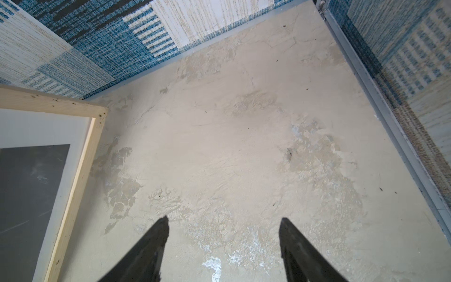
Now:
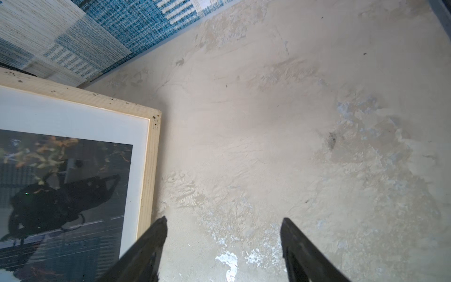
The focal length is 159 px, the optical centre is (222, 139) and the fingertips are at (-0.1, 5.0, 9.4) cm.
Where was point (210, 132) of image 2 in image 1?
[193, 152]
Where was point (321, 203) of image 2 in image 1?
[284, 204]
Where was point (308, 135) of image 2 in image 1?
[272, 151]
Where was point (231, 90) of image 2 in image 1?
[210, 116]
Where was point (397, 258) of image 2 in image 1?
[338, 240]
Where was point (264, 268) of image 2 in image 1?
[244, 266]
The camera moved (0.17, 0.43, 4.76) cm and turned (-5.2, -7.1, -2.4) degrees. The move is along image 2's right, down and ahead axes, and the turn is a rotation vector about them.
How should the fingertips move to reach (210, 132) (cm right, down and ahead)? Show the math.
In image 1: (193, 152)
Lens distortion: small
Without the rotation = (193, 152) rotated by (5.2, 7.1, 2.4) degrees = (213, 137)
Disparity in y = 137 - 132 = 5 px, too small to triangulate
Estimated depth ≈ 28.0 cm
Right of the camera = (x - centre x) * depth / focal length = (210 - 222) * 28.0 / 159 = -2.1 cm
Down from the camera = (y - centre y) * depth / focal length = (132 - 139) * 28.0 / 159 = -1.2 cm
From the fingertips = (right, down, depth) - fingertips = (-2.1, -1.2, 28.0) - (-0.1, 5.0, 9.4) = (-2.0, -6.2, 18.6) cm
Would closing now pinch that exact spot? no
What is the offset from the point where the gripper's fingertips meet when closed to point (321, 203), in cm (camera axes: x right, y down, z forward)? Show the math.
In image 1: (284, 204)
Lens distortion: small
Without the rotation = (284, 204) rotated by (5.2, 7.1, 2.4) degrees = (303, 194)
Disparity in x = 303 - 321 = -18 px
Pixels from centre = 303 - 222 = 81 px
Depth = (focal length * move right - pixels from centre * move ahead) / disparity = (159 * 0.17 - 81 * 4.76) / (-18) = (27.03 - 385.56) / (-18) = -358.53 / (-18) = 19.9 cm
Right of the camera ≈ 12.4 cm
Down from the camera ≈ 7.5 cm
From the fingertips = (right, down, depth) - fingertips = (12.4, 7.5, 19.9) - (-0.1, 5.0, 9.4) = (12.5, 2.5, 10.5) cm
Would closing now pinch that exact spot? no
